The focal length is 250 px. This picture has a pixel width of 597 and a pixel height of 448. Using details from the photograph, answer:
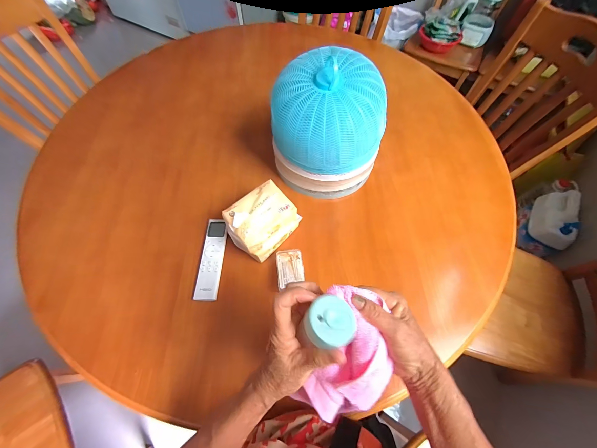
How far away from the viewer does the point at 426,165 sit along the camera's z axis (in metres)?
0.651

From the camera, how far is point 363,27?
102.6 centimetres

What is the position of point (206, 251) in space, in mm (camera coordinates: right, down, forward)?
(-193, 58, 537)

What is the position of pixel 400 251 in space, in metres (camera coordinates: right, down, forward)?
(0.221, 0.060, 0.549)

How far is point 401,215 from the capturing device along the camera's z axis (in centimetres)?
58.5

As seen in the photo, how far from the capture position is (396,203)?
59.9cm

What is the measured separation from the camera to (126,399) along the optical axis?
438 millimetres

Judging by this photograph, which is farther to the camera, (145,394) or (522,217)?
(522,217)

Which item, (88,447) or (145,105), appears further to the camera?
(88,447)

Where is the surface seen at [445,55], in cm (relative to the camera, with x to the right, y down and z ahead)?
(79.4, -91.0, 137.6)

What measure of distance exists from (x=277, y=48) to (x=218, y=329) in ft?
2.881

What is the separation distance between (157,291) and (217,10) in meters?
2.275

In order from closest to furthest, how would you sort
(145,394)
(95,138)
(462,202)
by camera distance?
(145,394) → (462,202) → (95,138)

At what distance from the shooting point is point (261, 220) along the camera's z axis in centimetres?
48.1

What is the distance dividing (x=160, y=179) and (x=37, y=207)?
0.279 meters

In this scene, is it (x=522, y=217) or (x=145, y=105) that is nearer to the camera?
(x=145, y=105)

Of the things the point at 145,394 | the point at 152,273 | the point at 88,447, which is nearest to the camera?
the point at 145,394

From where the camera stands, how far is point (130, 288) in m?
0.514

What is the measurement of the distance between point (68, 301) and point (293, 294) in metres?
0.511

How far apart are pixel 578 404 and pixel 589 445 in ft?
0.569

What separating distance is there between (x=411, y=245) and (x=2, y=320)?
1744 mm

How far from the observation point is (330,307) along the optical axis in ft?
0.839

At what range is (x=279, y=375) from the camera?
265 millimetres
